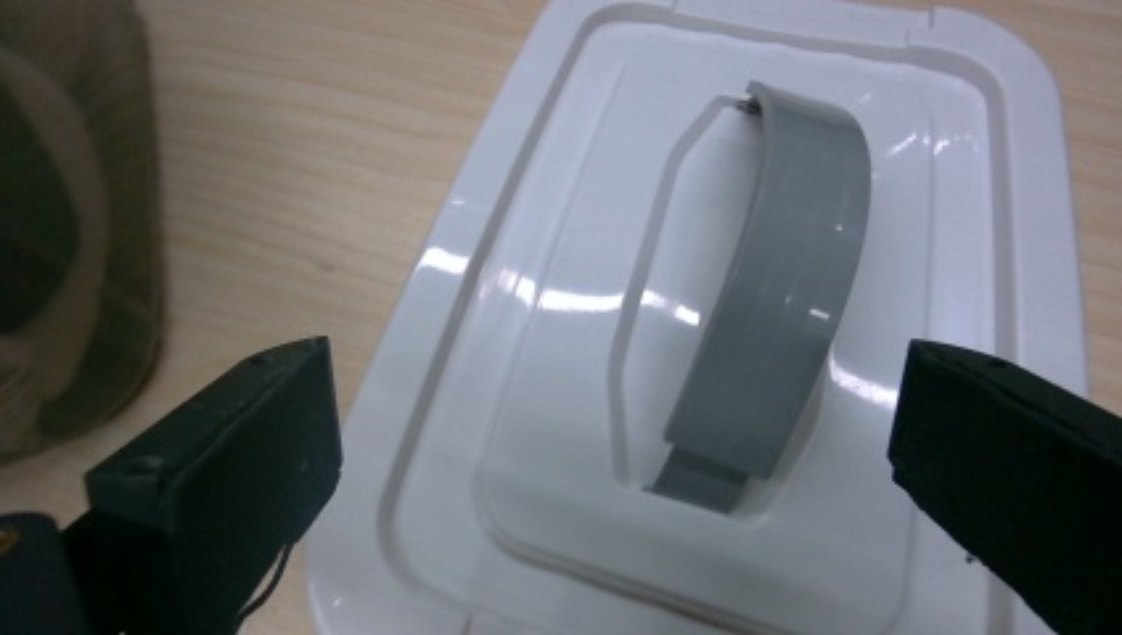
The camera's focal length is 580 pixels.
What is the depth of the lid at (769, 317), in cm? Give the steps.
Actual size ~ 18.1 cm
Opposite edges: (392, 317), (1080, 317)
Size in pixels = 1080 - 392 = 688 px
Distance = focal length * actual size / size in pixels = 580 * 18.1 / 688 = 15.3 cm
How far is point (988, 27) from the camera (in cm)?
19.2
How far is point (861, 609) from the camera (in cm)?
13.0
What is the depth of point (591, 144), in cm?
19.0
